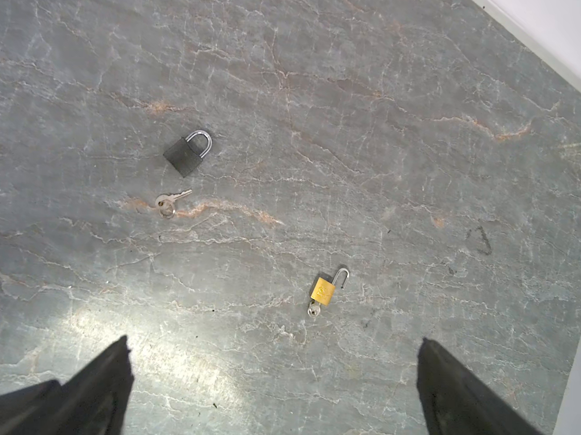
If the aim is to nudge the small gold padlock at [325, 291] so it ends up further from the shut black padlock at [185, 156], should the gripper contact the small gold padlock at [325, 291] on its left or right side from the camera's perspective?
Answer: left
Seen from the wrist camera, if a straight sideways move brings the gripper against the shut black padlock at [185, 156], which side of the shut black padlock at [185, 156], left or right, gets touched?
Answer: right
If I crop a thin strip at a time from the right side, which of the small gold padlock at [325, 291] or the loose key at [170, 200] stays in the picture longer?
Answer: the loose key
Treating the image as a 2D array with row 0 at the bottom, is the shut black padlock at [185, 156] in a lower-numbered row than the small gold padlock at [325, 291]?
Answer: no
If you stood in front of the camera facing into its lens, which hand would be on the side of the loose key at [170, 200]: left or right?
Answer: right
